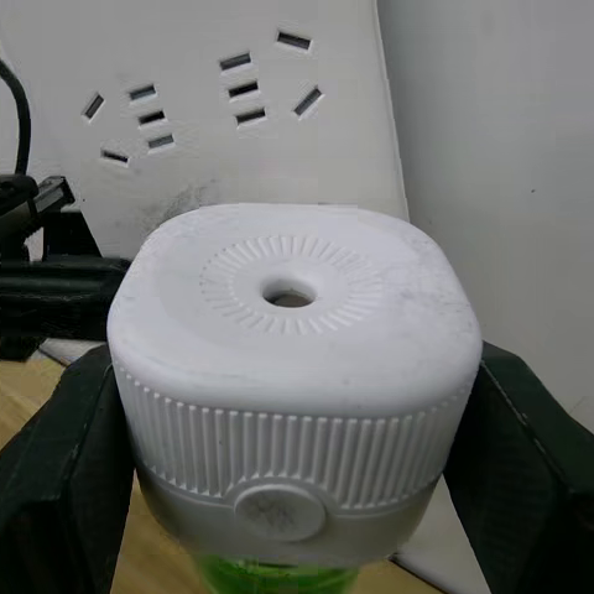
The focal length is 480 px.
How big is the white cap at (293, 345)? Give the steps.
Real size ~ 6.7 cm
Endpoints: (282, 562), (301, 205)
Size in pixels = sqrt((301 - 282)**2 + (562 - 205)**2) = 358 px
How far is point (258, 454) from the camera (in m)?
0.066
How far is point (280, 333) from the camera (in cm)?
7.0
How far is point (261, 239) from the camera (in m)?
0.092
